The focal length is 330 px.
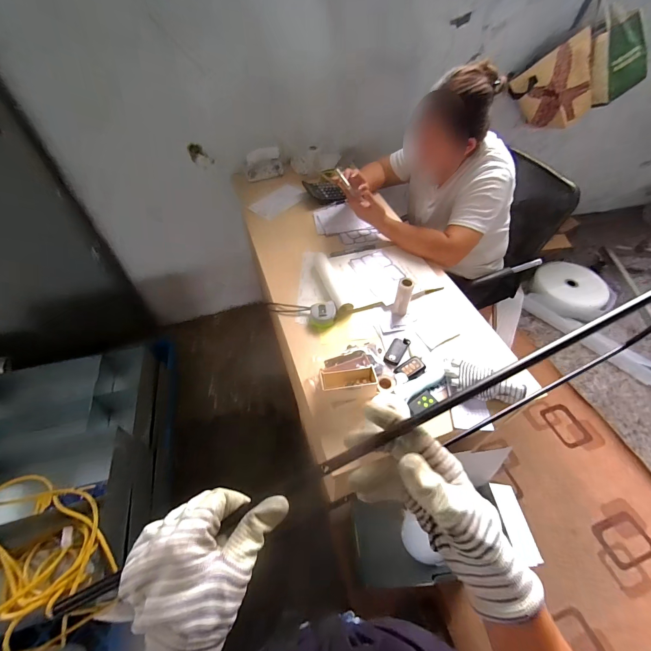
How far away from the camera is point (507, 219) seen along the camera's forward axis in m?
1.14

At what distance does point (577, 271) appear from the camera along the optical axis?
1.83 m

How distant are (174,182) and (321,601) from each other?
1.82 m

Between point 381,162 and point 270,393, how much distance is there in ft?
3.56

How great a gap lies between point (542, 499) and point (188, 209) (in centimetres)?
184.5

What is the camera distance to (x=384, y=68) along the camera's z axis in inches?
47.06

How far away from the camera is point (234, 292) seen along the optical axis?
5.897ft

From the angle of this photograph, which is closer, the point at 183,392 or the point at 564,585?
the point at 564,585

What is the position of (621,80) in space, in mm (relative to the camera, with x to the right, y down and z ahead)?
(1214, -1005, 1342)

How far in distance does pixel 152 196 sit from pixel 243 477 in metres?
1.25

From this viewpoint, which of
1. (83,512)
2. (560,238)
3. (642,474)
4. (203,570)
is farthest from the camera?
(560,238)

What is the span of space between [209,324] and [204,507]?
1578mm

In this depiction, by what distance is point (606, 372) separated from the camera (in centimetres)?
159.0

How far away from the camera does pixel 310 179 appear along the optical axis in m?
1.26

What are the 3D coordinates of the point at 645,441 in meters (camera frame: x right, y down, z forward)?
(1.321, 0.480, 1.350)

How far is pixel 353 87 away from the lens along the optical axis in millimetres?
1215

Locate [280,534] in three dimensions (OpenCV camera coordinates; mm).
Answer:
(-195, 918, 1433)

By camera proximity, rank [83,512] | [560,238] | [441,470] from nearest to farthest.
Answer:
[441,470]
[83,512]
[560,238]

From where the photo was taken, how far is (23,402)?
1104 millimetres

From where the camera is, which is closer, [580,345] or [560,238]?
[580,345]

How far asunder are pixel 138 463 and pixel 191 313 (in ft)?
2.95

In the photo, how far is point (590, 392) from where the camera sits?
1.50 m

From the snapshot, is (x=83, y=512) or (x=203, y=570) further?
(x=83, y=512)
